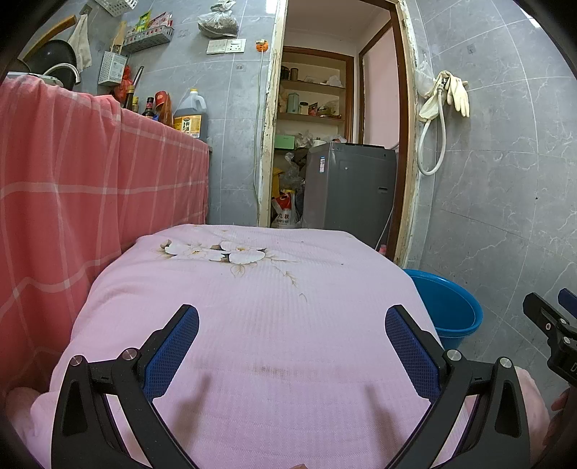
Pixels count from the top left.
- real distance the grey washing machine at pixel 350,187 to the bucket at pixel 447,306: 972 mm
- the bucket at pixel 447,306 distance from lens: 448 mm
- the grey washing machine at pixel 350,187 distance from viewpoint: 1280 mm
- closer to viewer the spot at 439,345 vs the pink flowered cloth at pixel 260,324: the spot at 439,345
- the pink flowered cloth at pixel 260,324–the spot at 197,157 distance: 610 mm
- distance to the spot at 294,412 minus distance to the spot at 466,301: -289 mm
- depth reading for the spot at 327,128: 2035 mm
